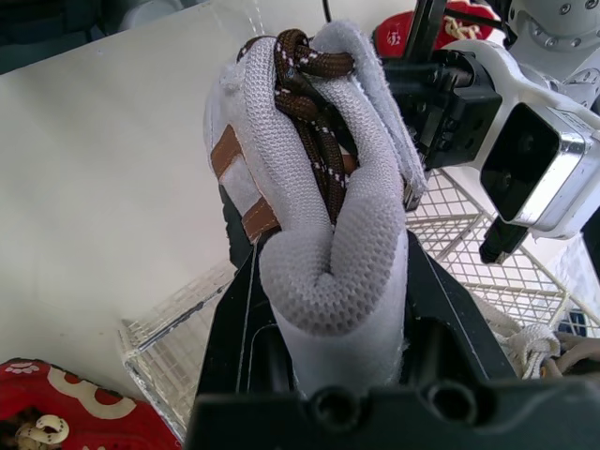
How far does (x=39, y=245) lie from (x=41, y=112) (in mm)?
94

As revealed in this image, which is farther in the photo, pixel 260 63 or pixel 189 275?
pixel 189 275

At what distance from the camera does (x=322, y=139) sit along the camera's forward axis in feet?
0.248

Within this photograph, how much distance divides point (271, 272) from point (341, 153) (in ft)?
0.102

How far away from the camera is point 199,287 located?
1.021ft

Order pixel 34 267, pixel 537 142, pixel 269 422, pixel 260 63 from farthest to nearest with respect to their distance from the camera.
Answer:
pixel 34 267, pixel 537 142, pixel 260 63, pixel 269 422

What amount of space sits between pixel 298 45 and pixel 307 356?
6.2 cm

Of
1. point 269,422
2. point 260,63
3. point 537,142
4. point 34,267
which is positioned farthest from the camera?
point 34,267

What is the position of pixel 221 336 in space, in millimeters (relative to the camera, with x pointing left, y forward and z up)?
(14, 66, -20)

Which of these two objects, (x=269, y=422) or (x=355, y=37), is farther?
(x=355, y=37)

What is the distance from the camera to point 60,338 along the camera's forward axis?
25.7 cm

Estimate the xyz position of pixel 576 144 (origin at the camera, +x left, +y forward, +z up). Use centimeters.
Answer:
(-9.2, 12.0, 2.6)

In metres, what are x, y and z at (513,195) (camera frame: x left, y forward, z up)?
(-0.084, 0.143, 0.011)

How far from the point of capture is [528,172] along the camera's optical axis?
0.444 ft

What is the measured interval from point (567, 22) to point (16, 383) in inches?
14.75

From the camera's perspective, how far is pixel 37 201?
10.02 inches

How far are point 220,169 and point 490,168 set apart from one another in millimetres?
125

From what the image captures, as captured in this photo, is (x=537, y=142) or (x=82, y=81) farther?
(x=82, y=81)

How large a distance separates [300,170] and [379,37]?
38.3 centimetres

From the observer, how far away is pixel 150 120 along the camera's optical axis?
29.3cm

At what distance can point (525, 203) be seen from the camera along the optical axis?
5.30 inches

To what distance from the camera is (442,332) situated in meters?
0.064

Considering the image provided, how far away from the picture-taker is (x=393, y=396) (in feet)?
0.178
